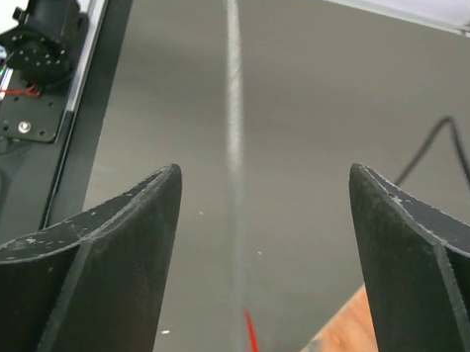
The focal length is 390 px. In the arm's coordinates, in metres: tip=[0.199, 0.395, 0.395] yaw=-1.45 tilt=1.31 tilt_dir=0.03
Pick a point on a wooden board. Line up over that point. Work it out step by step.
Wooden board: pixel (346, 335)
Where the gripper would land: (170, 257)
Error right in the image: about 0.228 m
Error up in the image: about -0.091 m
Image right, in the arm's axes = (cos(yaw), sin(yaw)) = (cos(-1.45), sin(-1.45)) = (0.121, -0.993)
Image up, in the arm's axes = (-sin(yaw), cos(yaw)) = (0.993, 0.121)
Move = error right * image right + error up * image up = 0.228 * (0.121, -0.993) + (-0.091) * (0.993, 0.121) = (-0.063, -0.237) m
Target = tip + move = (0.199, 0.395) + (-0.063, -0.237) = (0.136, 0.158) m
Distance to move = sqrt((-0.063)^2 + (-0.237)^2) = 0.245 m
Lined up before moving (within 0.02 m)? 0.245 >= 0.02, so no
